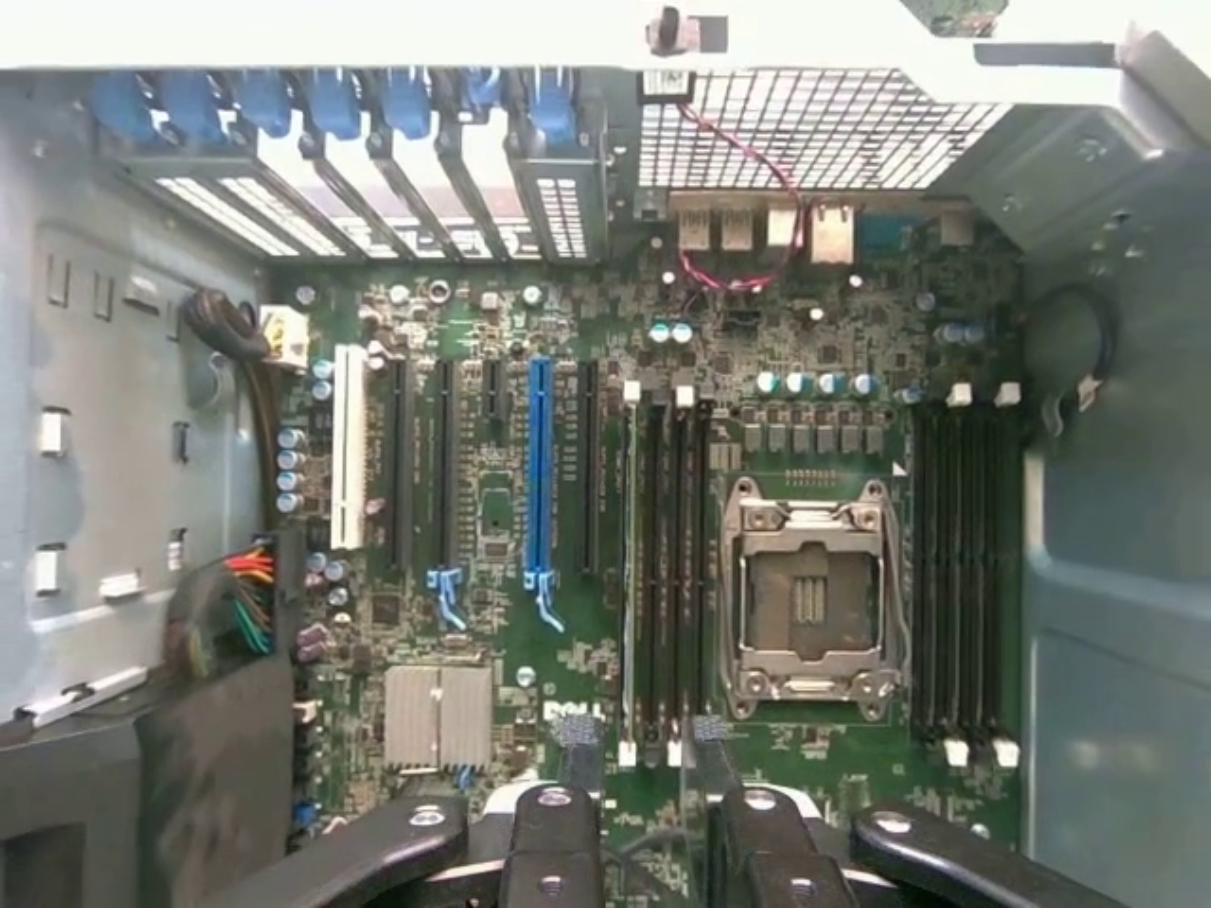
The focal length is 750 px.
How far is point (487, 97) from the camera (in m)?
0.212
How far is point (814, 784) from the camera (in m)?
0.319
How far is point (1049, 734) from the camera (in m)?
0.300
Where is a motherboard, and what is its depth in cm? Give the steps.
Position in the image: (615, 492)
Edges: (309, 531), (1017, 531)
Apparent span = 1017 - 309 = 708 px
True span ≈ 30.7 cm
Distance from the camera = focal length × true span / apparent span = 750 × 30.7 / 708 = 32.5 cm
